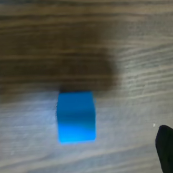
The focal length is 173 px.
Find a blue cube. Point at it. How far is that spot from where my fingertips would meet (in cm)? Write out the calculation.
Where the fingertips would meet: pixel (77, 134), depth: about 9.9 cm
Blue cube: pixel (76, 116), depth: about 11.1 cm
Ahead = object depth - fingertip depth = 11.1 - 9.9 = 1.2 cm
Right of the fingertips: about -0.1 cm
Down from the fingertips: about -0.8 cm
Total distance = sqrt(ahead^2 + right^2 + down^2) = sqrt(1.2^2 + (-0.1)^2 + (-0.8)^2) = 1.4 cm
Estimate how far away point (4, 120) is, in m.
0.14
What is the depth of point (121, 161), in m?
0.16
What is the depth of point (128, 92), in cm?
13.7
